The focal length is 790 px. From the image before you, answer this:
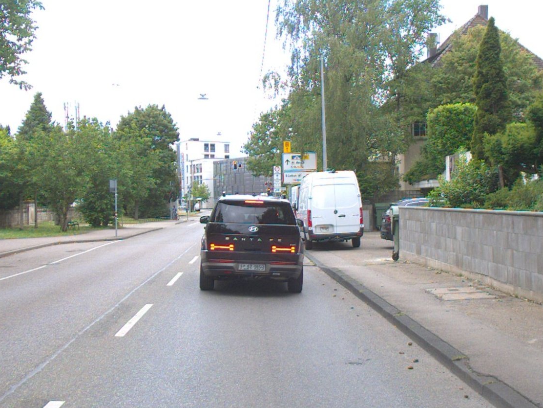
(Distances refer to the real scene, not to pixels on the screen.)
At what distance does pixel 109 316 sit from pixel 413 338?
13.7ft

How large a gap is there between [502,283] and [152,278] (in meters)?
7.23

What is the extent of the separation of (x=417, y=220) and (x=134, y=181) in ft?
138

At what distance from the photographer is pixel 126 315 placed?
35.4 ft

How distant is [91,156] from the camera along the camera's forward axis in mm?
46696

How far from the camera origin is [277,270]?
43.5 ft

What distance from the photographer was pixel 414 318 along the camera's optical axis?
10291mm

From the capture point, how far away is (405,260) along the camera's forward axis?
20.4 meters

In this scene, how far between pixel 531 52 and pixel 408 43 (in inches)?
259

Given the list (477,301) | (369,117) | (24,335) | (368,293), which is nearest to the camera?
(24,335)

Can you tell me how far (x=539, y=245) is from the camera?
36.8 feet

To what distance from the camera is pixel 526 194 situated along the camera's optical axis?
50.6 feet

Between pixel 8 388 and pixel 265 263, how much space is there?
7137 millimetres

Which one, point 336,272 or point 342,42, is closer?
point 336,272

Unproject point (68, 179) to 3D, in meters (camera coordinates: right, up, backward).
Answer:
(-11.66, 1.31, -45.04)

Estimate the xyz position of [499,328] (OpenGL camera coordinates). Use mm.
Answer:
(2642, -1372, -9162)

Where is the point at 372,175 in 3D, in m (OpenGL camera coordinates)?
(5.53, 1.47, -43.10)

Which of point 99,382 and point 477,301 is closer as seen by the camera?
point 99,382

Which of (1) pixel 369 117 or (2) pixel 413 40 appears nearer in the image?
(1) pixel 369 117

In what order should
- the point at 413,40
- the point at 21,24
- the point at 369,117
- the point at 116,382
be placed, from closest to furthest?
the point at 116,382 < the point at 21,24 < the point at 369,117 < the point at 413,40

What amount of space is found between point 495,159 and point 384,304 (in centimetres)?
785

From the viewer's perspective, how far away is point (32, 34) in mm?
26943

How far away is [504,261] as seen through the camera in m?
12.6
